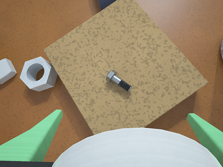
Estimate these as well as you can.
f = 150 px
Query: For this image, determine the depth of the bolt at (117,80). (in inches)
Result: 6.4in.
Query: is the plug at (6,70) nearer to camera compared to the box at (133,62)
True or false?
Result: False.
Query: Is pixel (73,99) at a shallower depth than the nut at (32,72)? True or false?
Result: True.
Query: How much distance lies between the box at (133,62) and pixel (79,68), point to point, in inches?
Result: 2.5in.
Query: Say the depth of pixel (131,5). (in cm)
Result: 19.1cm.
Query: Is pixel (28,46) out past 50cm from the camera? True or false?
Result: False.
